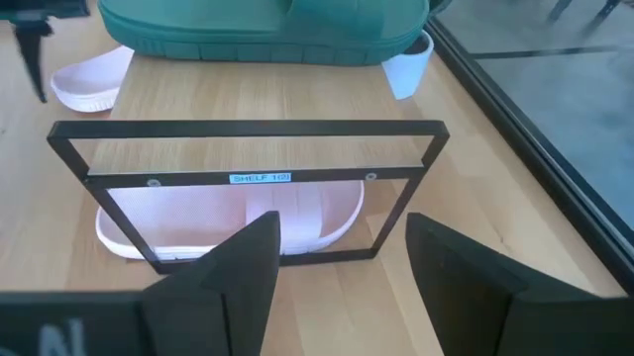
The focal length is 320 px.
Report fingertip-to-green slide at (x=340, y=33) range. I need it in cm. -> about 18.1 cm
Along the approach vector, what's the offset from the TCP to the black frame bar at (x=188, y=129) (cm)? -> about 5.8 cm
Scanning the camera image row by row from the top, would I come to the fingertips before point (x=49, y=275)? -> yes
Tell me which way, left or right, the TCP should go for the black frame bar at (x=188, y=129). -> left
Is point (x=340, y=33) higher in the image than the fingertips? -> yes
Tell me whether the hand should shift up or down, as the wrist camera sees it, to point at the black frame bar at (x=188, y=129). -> up
